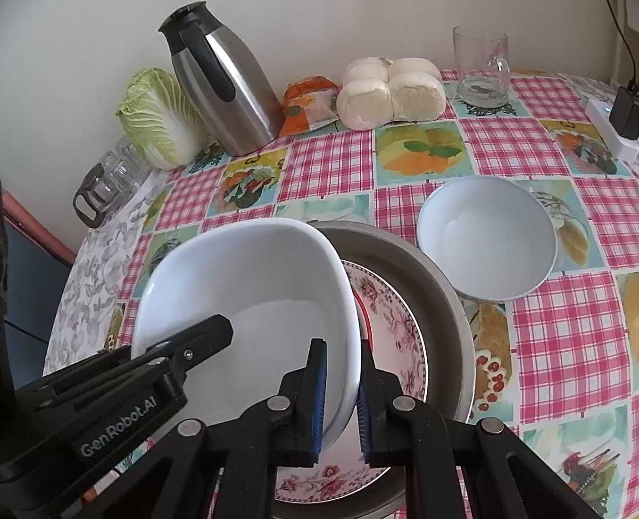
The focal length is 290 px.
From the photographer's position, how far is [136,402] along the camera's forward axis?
0.223ft

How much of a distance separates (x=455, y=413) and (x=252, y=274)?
0.138 m

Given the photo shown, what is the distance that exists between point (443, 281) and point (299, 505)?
172mm

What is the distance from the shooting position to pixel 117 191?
53.2cm

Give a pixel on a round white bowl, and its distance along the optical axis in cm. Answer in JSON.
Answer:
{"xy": [489, 241], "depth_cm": 21.2}

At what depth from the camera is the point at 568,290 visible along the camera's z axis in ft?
0.608

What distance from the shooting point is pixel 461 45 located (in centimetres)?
27.6

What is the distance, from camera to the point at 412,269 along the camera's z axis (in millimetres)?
190

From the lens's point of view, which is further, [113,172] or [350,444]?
[113,172]

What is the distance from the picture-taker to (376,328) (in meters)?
0.200

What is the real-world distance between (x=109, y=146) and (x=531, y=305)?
3.221ft

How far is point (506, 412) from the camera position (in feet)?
0.535

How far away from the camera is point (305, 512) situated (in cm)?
12.7

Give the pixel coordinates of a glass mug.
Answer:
(482, 66)

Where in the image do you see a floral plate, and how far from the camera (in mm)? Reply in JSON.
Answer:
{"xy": [395, 316], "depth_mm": 186}

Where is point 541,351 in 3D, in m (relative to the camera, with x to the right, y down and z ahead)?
(0.177, 0.073, 0.174)

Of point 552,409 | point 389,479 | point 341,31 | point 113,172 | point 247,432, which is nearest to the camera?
point 247,432

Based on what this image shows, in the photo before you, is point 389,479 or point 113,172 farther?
point 113,172

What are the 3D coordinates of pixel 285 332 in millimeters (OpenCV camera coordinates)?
(-19, 40, 156)

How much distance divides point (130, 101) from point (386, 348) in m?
0.514
